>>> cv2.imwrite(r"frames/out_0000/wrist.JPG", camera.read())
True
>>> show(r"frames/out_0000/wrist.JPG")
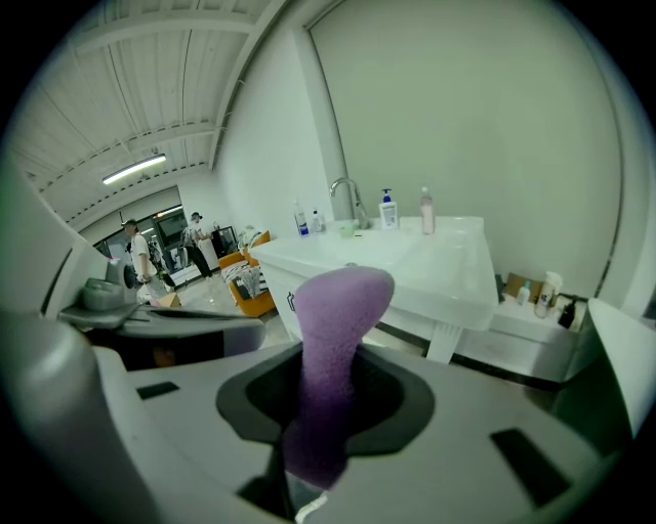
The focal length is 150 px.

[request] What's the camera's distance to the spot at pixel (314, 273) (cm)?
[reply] 39.6 centimetres
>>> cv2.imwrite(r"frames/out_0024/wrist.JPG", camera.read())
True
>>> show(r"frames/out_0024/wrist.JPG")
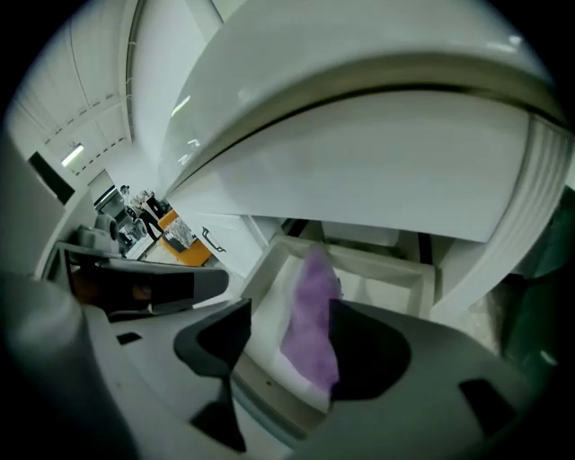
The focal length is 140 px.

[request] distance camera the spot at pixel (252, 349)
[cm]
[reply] 18.2 centimetres
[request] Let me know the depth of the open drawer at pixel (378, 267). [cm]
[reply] 15.2 centimetres
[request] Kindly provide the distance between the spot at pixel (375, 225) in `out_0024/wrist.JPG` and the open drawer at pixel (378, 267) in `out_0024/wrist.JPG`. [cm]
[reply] 8.8 centimetres
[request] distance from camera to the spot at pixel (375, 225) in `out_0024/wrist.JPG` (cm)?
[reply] 9.6 centimetres
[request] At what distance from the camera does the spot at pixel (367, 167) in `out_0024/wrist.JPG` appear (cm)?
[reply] 6.9 centimetres
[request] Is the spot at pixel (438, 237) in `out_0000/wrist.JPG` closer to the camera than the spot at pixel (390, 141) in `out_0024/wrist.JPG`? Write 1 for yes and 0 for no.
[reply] 0
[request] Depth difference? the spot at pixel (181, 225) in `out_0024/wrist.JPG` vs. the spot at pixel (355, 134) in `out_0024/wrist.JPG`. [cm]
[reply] 78.0 centimetres
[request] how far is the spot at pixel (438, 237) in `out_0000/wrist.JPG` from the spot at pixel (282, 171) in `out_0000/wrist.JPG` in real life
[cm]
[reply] 121.4 centimetres
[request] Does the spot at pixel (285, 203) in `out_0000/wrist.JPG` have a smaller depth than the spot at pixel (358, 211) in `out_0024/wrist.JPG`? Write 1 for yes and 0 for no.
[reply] 0
